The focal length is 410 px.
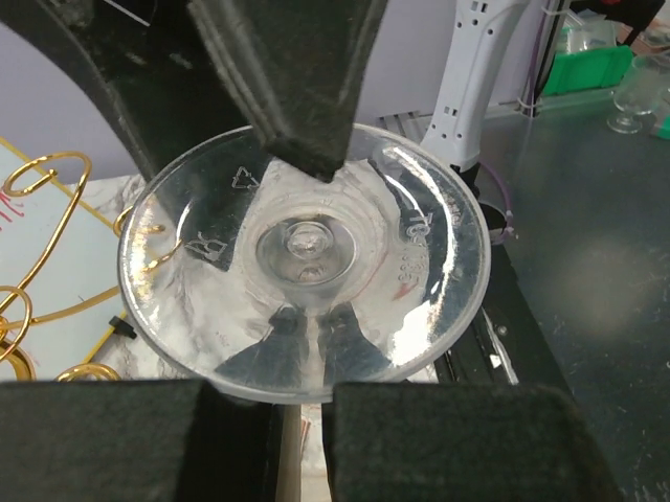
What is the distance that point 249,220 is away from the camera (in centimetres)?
8.8

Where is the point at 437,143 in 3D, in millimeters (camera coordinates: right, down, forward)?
(119, -135, 493)

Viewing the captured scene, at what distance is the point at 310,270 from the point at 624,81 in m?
0.907

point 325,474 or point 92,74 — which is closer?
point 325,474

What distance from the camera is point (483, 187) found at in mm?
684

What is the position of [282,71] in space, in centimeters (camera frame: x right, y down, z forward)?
(-1.0, -3.1, 7.0)

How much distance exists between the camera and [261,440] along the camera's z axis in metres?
0.051

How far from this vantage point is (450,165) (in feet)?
1.621

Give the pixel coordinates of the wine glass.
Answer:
[305,251]

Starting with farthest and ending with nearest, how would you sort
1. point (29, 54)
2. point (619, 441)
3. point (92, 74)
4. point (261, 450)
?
point (29, 54), point (619, 441), point (92, 74), point (261, 450)

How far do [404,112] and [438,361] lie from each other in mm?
526

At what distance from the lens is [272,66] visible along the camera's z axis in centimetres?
6.9

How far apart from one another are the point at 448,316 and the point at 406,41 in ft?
2.455

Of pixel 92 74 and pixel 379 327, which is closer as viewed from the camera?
pixel 379 327

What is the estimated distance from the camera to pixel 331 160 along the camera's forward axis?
0.071m

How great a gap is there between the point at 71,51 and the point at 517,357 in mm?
517

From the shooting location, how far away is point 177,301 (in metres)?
0.076

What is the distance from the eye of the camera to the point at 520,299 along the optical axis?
1.794 feet
